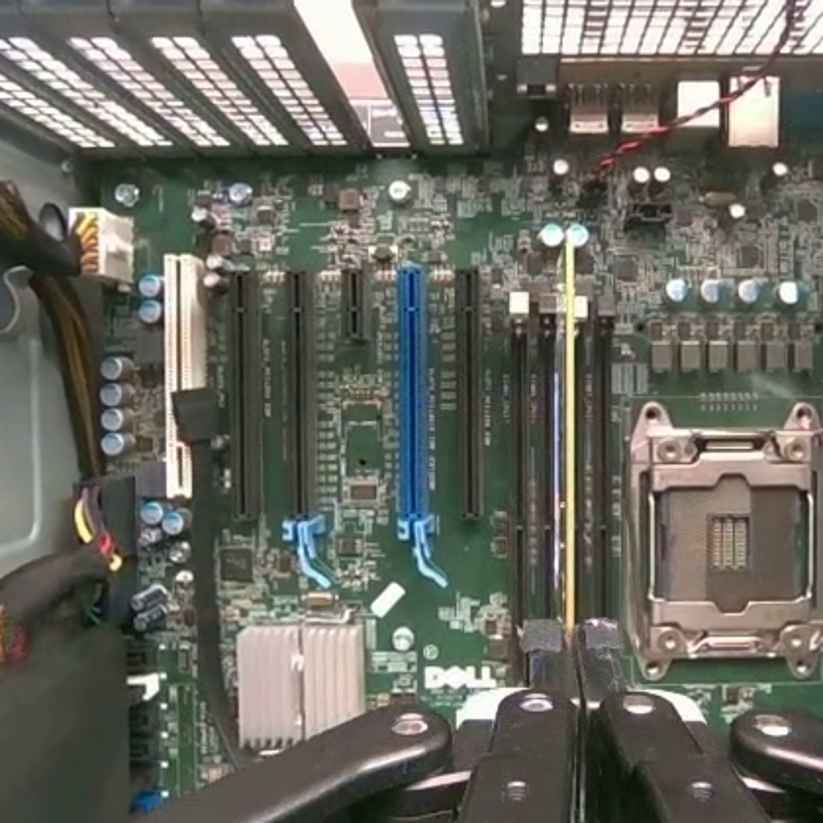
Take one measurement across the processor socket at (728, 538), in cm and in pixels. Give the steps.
Physical size ≈ 8.4 cm
Edge pixels: (728, 430), (728, 657)
Apparent size = 657 − 430 = 227 px
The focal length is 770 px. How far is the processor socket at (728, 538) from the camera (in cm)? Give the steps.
Depth = focal length × physical size / apparent size = 770 × 8.4 / 227 = 28.5 cm
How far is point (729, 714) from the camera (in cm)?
29.0
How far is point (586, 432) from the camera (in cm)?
28.6
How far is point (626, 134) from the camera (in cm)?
27.4
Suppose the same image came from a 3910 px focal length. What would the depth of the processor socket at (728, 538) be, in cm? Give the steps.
Depth = focal length × physical size / apparent size = 3910 × 8.4 / 227 = 144.7 cm
